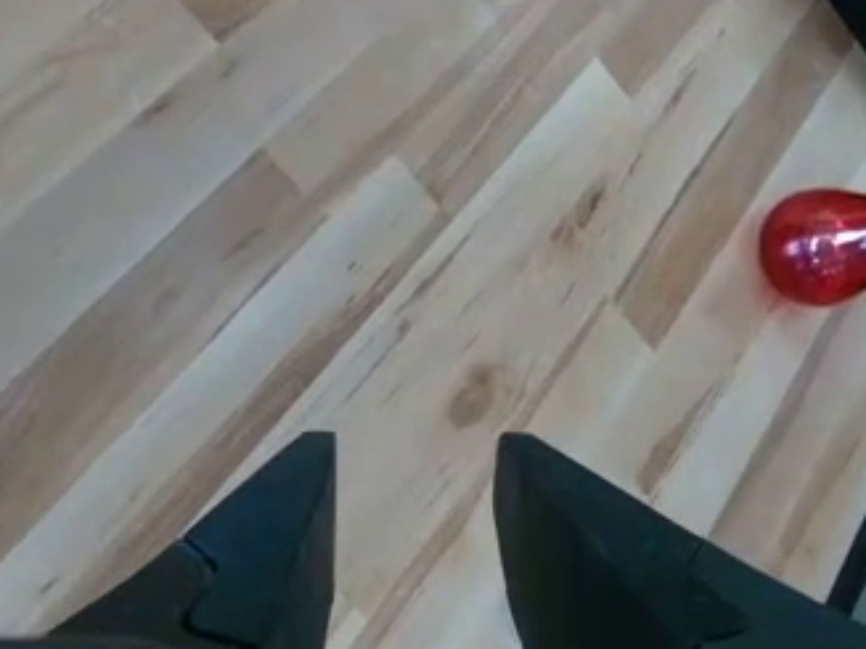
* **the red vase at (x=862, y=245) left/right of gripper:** right
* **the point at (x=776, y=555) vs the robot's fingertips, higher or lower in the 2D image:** lower
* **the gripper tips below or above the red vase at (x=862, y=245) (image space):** below
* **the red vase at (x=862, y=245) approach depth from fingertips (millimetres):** 355
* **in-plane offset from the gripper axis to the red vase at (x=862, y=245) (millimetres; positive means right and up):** (267, -63)
